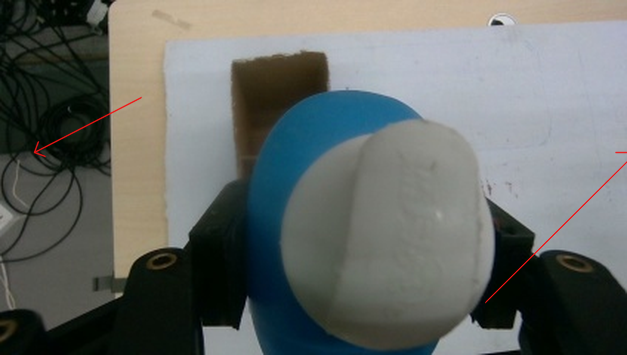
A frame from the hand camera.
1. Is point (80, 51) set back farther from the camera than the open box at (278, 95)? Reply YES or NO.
YES
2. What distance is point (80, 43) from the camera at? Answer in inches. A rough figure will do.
Estimated at 44 inches.
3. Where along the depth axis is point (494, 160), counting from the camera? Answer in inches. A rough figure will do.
The camera is 20 inches from point (494, 160).
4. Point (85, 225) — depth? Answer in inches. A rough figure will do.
It's 43 inches away.
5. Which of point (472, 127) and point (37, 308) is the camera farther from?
Point (37, 308).
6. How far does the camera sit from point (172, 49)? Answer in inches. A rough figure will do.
Its depth is about 19 inches.
